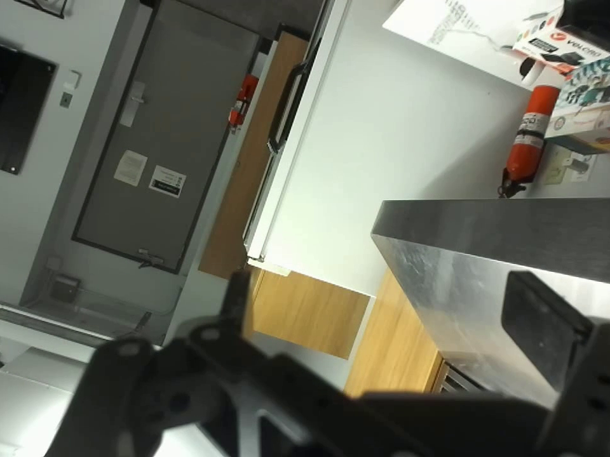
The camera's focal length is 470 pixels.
> Let me know the depth of the spot at (155, 219).
[A] 3.76 meters [B] 5.45 meters
A
> Is it the case that the spot at (402, 190) is closer to the camera than the spot at (225, 218)?
[A] Yes [B] No
A
> How far away from the viewer does the spot at (2, 328) sit?
[A] 2.80 meters [B] 1.50 meters
A
> For this image, determine the depth of the spot at (47, 162).
[A] 3.41 meters [B] 5.34 meters [C] 8.37 meters
A
> How far is the spot at (284, 102) from where the picture was taken?
[A] 3.89 meters [B] 0.84 meters [C] 1.81 meters
C
> For this image, determine the depth of the spot at (389, 405).
[A] 0.09 meters [B] 0.06 meters
A
> Please give distance of the spot at (284, 102) from the spot at (155, 219).
[A] 4.62 meters [B] 2.30 meters
B
